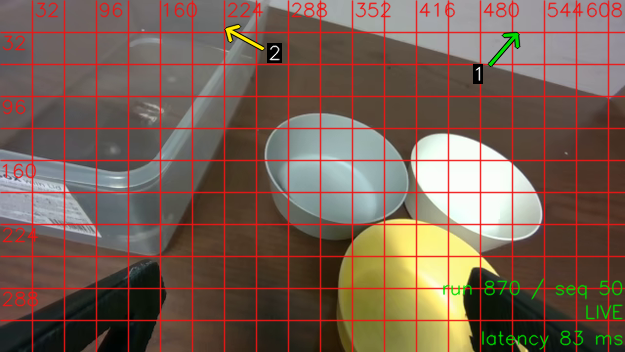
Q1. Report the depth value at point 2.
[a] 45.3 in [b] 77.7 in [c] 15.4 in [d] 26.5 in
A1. c

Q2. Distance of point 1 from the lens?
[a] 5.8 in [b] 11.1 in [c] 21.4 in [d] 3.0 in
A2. c

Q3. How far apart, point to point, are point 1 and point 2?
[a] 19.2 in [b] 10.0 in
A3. a

